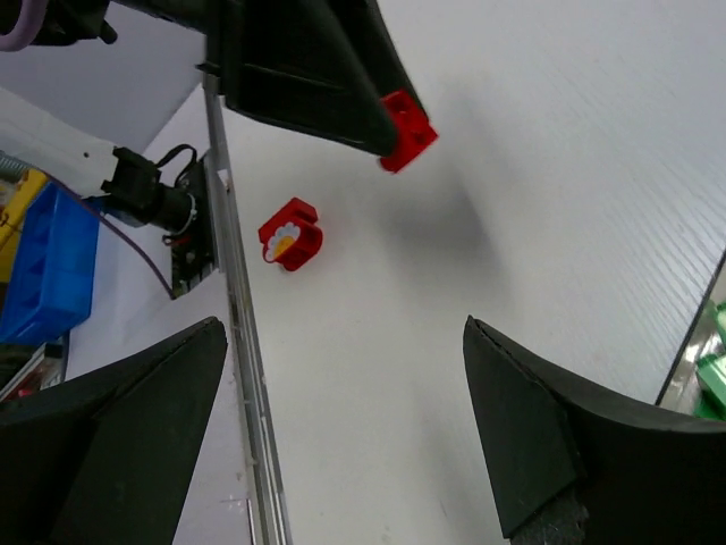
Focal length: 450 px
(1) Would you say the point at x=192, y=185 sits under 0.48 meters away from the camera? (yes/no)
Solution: no
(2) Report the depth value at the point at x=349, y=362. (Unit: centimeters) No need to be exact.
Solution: 41 centimeters
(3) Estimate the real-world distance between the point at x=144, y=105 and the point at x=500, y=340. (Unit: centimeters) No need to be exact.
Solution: 90 centimeters
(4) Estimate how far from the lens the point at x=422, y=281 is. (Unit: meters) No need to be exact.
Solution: 0.38 meters
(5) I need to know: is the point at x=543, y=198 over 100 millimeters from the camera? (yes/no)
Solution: yes
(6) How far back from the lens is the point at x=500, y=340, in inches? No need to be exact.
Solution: 5 inches
